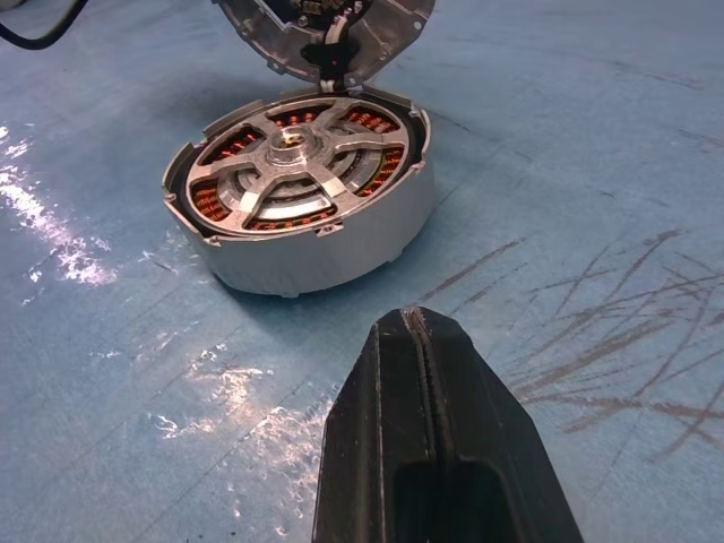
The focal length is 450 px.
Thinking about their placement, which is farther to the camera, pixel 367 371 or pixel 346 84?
pixel 346 84

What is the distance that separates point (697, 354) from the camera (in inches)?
4.54

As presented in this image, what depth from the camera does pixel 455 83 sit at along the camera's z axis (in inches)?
9.35

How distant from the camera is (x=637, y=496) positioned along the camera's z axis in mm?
97

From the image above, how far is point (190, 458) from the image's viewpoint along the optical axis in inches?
4.65

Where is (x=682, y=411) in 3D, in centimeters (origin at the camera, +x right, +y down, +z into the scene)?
(7.9, 3.4, 10.7)

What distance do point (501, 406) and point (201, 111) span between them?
0.843ft

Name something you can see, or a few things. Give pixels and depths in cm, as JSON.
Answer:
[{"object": "motor housing", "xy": [329, 243], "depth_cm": 12.9}, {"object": "spoked rotor", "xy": [296, 170], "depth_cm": 15.0}]

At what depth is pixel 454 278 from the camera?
14.7cm

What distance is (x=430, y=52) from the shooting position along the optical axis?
26.8 centimetres

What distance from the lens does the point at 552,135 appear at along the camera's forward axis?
19.2 cm

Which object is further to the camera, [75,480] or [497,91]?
[497,91]

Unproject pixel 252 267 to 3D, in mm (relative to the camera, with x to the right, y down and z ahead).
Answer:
(-31, -1, 135)

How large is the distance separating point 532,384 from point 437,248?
0.058 m

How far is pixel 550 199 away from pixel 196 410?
140 mm

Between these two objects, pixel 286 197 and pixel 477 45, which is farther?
pixel 477 45

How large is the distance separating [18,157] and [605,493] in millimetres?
327

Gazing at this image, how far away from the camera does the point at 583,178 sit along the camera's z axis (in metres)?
0.169
